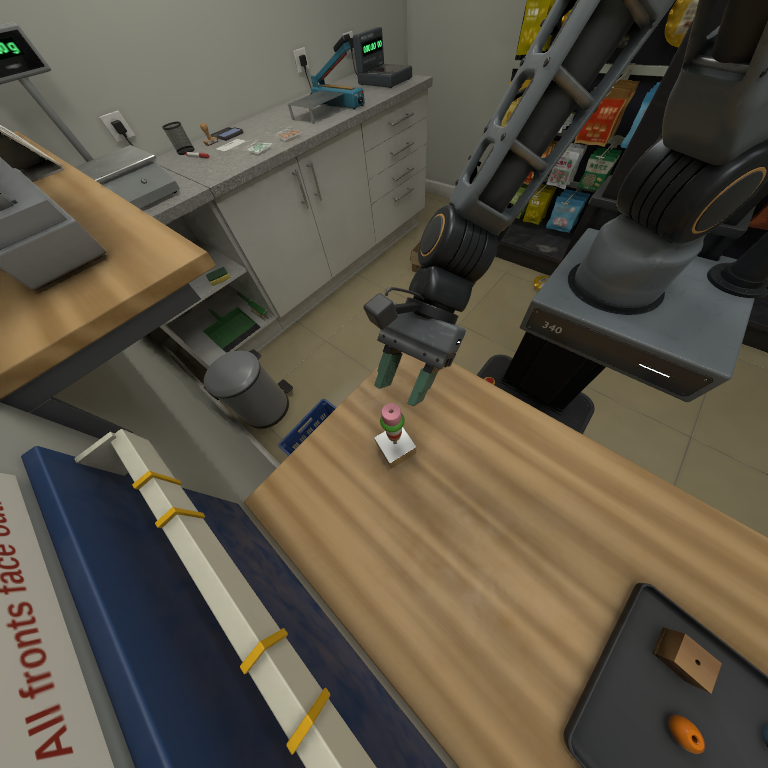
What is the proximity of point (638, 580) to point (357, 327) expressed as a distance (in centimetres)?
164.2

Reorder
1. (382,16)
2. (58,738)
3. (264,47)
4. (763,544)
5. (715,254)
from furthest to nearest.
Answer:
(382,16) → (264,47) → (715,254) → (763,544) → (58,738)

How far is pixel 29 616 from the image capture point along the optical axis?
0.421 feet

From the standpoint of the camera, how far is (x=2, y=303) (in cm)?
27.4

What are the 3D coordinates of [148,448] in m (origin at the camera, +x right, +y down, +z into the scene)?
(-0.215, 0.059, 0.252)

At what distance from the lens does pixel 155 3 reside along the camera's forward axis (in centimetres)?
110.9

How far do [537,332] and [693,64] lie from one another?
1.175 feet

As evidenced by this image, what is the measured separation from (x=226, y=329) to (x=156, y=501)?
1.704m

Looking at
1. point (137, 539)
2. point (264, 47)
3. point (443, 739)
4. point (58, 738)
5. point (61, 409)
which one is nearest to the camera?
point (58, 738)

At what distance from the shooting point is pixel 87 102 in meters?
1.107

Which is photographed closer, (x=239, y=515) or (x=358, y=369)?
(x=239, y=515)

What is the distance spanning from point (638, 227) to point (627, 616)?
0.555 metres

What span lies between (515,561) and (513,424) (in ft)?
0.746

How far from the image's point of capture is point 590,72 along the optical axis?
0.711 ft

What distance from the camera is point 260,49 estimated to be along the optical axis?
4.636ft

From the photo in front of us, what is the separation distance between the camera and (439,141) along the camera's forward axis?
7.521 feet

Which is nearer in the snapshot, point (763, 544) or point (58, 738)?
point (58, 738)

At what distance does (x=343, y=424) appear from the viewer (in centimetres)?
56.5

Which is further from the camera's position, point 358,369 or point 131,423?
point 358,369

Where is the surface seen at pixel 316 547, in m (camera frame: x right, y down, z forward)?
(-0.111, 0.269, 0.453)

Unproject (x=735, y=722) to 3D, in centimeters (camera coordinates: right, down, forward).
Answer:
(40.3, 38.8, 31.6)

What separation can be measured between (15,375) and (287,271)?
1.500 metres

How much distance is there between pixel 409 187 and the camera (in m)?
1.972
